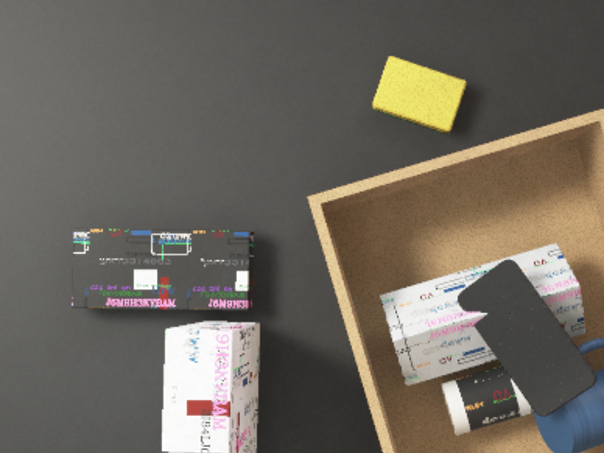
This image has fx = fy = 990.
### Say the depth of the box at column 452, row 330. Use inches.
~38.0 inches

### the surface at column 229, row 343 vs the surface at column 428, row 103, which is further away
The surface at column 428, row 103

### Report the depth value at the sponge at column 419, row 95. Use inches.
~41.3 inches

